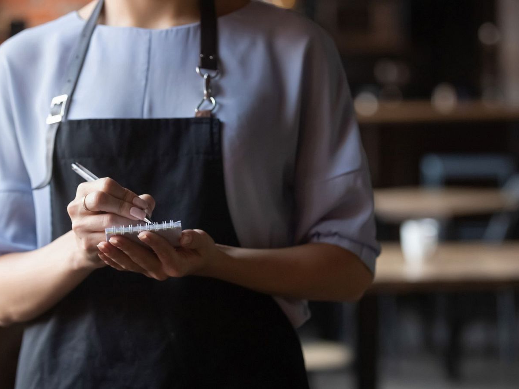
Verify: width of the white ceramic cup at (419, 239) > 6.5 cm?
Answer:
yes
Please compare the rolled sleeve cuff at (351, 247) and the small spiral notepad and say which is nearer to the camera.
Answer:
the small spiral notepad
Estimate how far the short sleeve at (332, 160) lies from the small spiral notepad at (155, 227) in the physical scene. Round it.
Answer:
29 cm
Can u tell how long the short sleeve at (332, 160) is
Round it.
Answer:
29 cm
